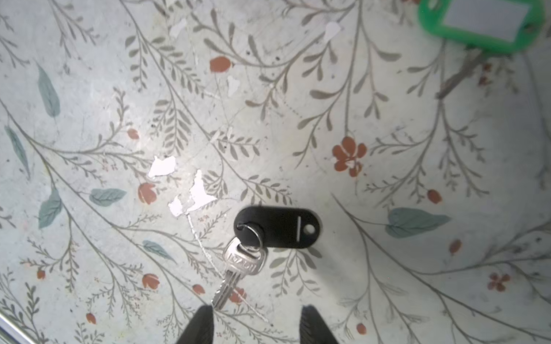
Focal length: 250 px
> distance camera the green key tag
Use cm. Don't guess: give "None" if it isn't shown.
11.4 cm
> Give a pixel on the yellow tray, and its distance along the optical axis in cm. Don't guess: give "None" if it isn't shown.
None
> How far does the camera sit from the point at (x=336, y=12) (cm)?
11.9 cm
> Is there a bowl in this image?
nope
